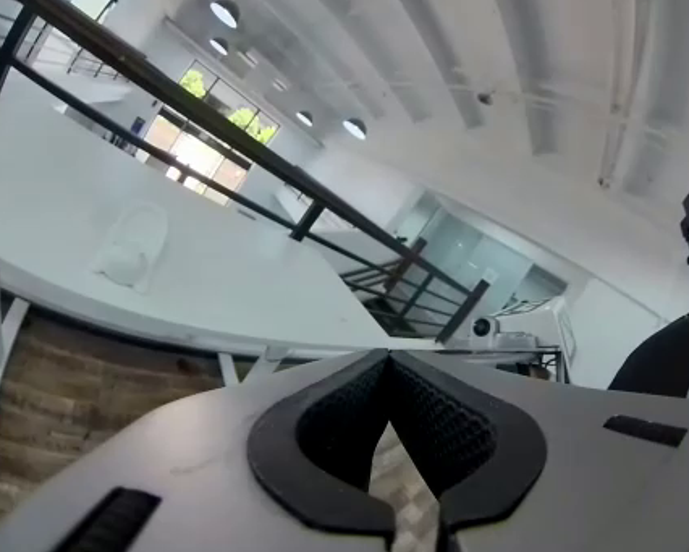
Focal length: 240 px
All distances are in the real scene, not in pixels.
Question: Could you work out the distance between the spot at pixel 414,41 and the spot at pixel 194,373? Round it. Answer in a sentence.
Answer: A string stretched from the spot at pixel 414,41 to the spot at pixel 194,373 would measure 5.5 meters.

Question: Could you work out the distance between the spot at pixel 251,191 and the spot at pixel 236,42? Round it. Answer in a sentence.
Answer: A string stretched from the spot at pixel 251,191 to the spot at pixel 236,42 would measure 4.8 meters.

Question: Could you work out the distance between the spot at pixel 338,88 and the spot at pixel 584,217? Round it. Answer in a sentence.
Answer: A string stretched from the spot at pixel 338,88 to the spot at pixel 584,217 would measure 6.9 meters.

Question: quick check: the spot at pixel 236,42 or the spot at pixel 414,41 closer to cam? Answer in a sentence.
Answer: Checking the spot at pixel 236,42 against the spot at pixel 414,41, the one with less depth is the spot at pixel 414,41.

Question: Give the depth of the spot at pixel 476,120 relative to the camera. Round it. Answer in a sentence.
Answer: The distance from the camera to the spot at pixel 476,120 is 4.2 meters.

